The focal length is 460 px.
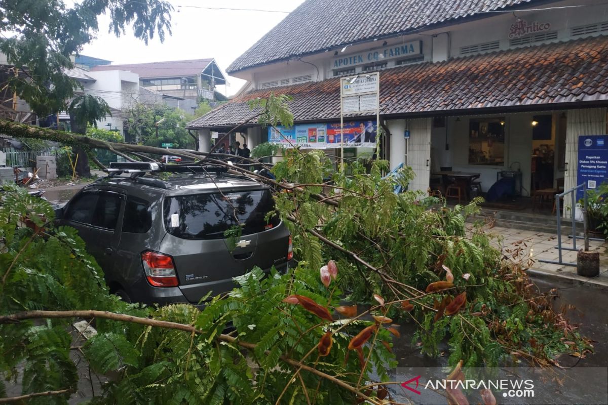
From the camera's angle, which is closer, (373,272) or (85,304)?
(85,304)

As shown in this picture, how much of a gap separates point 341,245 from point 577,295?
13.3 feet

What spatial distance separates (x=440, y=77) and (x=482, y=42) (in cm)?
173

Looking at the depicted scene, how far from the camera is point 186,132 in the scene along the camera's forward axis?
3309cm

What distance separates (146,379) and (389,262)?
299 cm

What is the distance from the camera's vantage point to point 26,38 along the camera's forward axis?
8.23m

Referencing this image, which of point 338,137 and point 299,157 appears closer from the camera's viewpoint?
point 299,157

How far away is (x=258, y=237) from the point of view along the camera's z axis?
4.94m

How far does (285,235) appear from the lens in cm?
526

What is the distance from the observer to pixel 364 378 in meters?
1.83

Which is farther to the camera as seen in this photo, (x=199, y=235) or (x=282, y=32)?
(x=282, y=32)

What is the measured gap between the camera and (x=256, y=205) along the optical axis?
196 inches

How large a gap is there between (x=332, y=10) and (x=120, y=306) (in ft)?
65.9

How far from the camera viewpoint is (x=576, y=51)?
11391 millimetres

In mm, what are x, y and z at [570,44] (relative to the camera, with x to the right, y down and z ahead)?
(6935, -4124, 11906)

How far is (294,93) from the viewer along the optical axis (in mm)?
18656

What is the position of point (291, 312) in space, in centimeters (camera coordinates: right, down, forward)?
(-5, 43, 178)

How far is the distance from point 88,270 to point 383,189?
247cm

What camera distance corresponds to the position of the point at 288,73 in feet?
66.7

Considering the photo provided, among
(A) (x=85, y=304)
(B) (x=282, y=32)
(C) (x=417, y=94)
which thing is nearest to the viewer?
(A) (x=85, y=304)

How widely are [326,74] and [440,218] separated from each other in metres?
14.6

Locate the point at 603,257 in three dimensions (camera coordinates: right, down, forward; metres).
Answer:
(5.34, 0.99, 8.16)

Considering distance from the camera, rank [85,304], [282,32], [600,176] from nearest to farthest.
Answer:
1. [85,304]
2. [600,176]
3. [282,32]
